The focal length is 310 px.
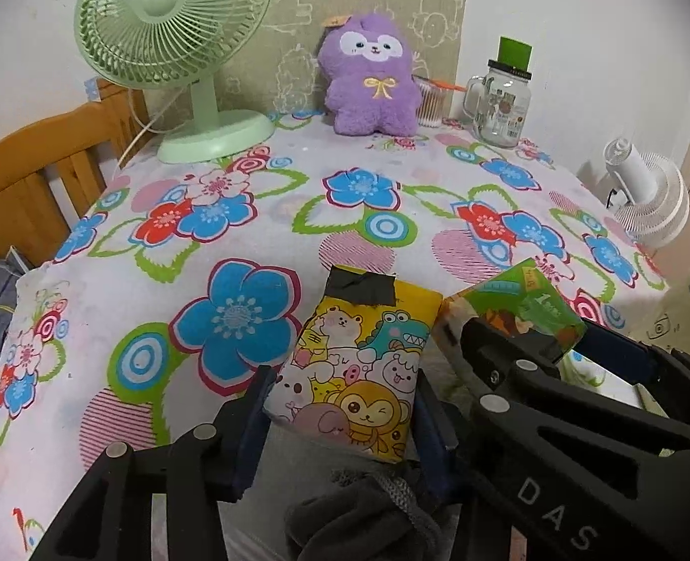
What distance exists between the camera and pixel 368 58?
13.44 inches

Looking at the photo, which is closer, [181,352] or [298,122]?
[181,352]

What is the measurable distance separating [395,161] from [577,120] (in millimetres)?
597

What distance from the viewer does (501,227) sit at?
25.9cm

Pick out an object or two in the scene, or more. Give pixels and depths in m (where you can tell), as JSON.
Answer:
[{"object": "white fan", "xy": [651, 198]}, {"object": "greenish panel", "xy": [294, 26]}, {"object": "pale green desk fan", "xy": [168, 7]}, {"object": "floral tablecloth", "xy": [283, 223], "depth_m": 0.244}, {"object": "yellow cartoon-animal tissue pack", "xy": [360, 370], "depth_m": 0.104}, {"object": "glass handled jar", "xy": [503, 102]}]

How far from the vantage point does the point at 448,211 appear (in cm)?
26.9

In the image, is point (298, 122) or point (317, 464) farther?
point (298, 122)

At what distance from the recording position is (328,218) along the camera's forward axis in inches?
9.86

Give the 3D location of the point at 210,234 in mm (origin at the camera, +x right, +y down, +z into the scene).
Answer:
(-109, -38, 233)

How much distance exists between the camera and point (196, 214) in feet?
0.832

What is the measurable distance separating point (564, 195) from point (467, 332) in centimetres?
35.2

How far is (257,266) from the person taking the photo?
0.209 meters

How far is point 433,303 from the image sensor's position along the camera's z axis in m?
0.122

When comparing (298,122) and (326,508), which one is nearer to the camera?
(326,508)

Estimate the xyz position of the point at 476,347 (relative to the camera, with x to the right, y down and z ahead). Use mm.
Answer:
(53, 26, 114)

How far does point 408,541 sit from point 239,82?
0.580 metres

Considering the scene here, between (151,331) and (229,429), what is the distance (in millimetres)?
128

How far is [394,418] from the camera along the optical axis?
93 mm
